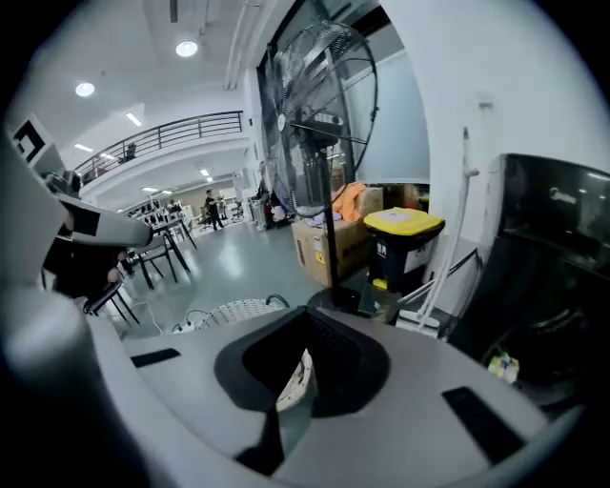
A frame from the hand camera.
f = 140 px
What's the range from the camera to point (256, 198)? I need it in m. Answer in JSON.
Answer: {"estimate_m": 3.692}
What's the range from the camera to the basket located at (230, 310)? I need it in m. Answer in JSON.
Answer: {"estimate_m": 0.521}
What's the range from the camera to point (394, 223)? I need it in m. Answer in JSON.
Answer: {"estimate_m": 0.703}
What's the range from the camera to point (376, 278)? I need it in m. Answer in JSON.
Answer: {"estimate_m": 1.019}
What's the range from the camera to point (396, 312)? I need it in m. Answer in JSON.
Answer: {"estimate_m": 0.633}
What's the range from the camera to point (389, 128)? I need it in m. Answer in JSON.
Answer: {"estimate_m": 1.028}
